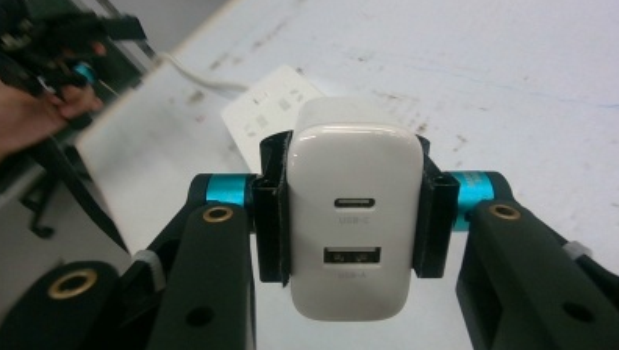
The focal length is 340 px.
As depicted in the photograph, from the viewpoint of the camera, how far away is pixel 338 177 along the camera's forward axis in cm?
8.4

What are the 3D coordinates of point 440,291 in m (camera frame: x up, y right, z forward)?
(-0.066, 0.074, 0.191)

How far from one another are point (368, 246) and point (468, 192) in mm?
29

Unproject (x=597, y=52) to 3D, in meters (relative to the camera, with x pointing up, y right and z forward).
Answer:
(0.086, 0.203, 0.236)

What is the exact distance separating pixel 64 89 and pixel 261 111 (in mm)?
210

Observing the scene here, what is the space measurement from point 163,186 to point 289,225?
32.0cm

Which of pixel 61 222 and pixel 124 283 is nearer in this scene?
pixel 124 283

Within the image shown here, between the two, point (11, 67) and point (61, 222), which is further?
point (61, 222)

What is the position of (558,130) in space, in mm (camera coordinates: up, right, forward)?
(29, 161, 215)

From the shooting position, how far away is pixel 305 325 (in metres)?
0.214

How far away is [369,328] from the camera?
0.643 ft

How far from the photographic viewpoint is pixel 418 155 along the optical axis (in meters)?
0.082

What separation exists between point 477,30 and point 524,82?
0.264 ft

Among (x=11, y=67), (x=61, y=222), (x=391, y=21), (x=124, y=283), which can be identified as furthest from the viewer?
(x=61, y=222)

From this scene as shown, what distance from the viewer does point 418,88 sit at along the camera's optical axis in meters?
0.291

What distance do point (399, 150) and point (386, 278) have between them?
37 mm

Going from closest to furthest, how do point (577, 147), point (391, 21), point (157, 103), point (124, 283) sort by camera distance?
1. point (124, 283)
2. point (577, 147)
3. point (391, 21)
4. point (157, 103)

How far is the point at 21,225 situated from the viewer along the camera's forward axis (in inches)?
83.57

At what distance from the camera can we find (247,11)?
560 mm

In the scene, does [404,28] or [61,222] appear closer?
[404,28]

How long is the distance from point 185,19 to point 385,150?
1977 mm

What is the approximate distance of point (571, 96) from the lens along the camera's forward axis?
0.225 m

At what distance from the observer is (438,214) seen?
85 mm
